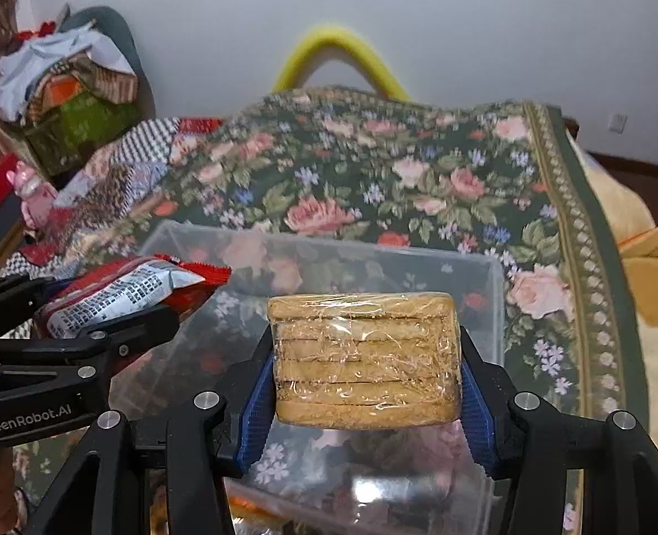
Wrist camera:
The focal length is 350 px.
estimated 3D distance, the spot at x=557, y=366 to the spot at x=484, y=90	1282 mm
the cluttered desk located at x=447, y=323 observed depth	no cluttered desk in this image
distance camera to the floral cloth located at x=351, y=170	369 mm
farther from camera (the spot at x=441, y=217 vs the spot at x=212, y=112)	the spot at x=212, y=112
